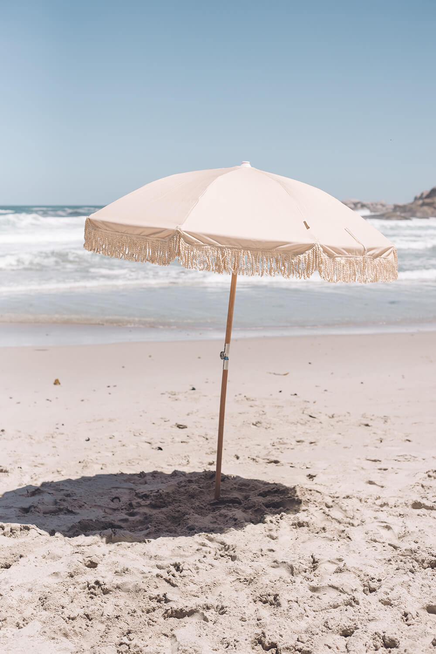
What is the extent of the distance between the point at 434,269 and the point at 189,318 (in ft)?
44.4

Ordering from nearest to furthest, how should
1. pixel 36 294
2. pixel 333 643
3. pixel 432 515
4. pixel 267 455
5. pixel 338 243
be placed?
pixel 333 643 < pixel 338 243 < pixel 432 515 < pixel 267 455 < pixel 36 294

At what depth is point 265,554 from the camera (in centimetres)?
352

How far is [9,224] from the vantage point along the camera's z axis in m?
31.7

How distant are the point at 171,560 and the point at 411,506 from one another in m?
1.87

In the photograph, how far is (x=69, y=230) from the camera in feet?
98.8

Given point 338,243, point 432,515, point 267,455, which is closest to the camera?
point 338,243

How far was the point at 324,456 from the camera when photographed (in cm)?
516

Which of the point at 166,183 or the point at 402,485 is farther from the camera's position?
the point at 402,485

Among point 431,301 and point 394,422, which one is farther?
point 431,301

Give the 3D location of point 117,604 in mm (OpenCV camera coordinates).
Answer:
(-539, 1485, 2996)

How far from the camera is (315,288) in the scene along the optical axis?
17.1 m

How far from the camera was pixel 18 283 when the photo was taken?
1634 centimetres

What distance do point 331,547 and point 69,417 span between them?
3.35 m

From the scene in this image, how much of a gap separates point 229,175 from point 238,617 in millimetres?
2578

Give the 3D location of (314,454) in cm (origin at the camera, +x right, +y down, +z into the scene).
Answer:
(90, 119, 522)

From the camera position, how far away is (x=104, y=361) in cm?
833

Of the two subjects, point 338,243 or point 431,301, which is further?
point 431,301

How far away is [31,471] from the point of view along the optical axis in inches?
185

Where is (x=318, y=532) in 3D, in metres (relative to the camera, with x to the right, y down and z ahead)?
(0.68, 1.40, 3.80)

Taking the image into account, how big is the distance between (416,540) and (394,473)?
3.66ft

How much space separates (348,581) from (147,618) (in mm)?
1164

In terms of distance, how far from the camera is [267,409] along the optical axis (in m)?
6.39
